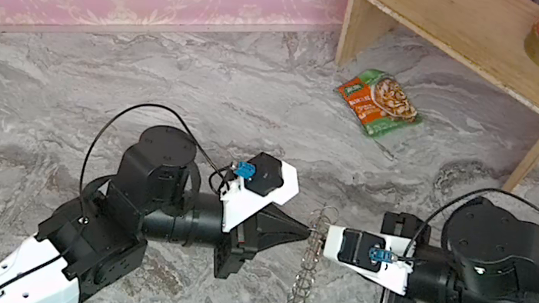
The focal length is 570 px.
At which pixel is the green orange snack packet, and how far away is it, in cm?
(380, 104), 109.1 cm
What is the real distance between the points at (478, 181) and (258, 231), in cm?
58.2
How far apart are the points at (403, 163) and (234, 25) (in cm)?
47.5
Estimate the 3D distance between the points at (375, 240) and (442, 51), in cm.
51.2
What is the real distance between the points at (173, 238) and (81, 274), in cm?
11.2
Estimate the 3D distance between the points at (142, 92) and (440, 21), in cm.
56.4
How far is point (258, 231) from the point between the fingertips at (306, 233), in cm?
7.7
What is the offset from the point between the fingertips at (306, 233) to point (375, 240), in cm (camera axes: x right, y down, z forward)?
4.1, -3.0, -13.6
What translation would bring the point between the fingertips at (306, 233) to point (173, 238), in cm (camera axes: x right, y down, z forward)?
-14.4, -0.9, -5.5
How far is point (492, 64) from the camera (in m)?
0.890
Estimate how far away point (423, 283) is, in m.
0.535
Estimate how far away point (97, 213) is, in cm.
55.3
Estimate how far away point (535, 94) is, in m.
0.852
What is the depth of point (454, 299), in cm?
51.7
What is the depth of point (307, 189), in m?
0.987
